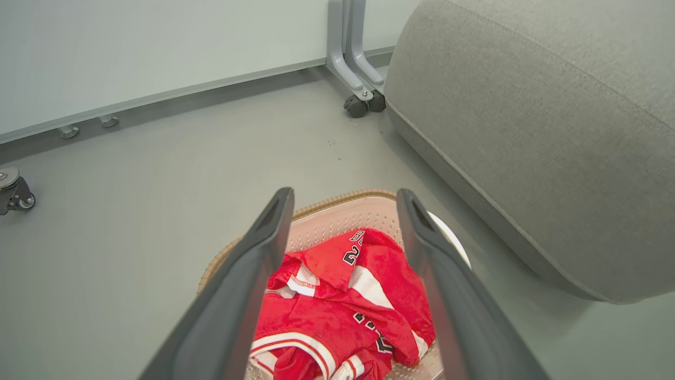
Let me check the distance from the surface at (266, 18) to the surface at (290, 326). Looks like 69.7cm.
Guess how far the surface at (585, 297) is from the lens. That's 40.6cm.
How much distance separates the camera from the surface at (151, 293)? About 44.4cm from the camera.
How far is the surface at (221, 54) from where the picture was taken? Its depth is about 63.6cm.
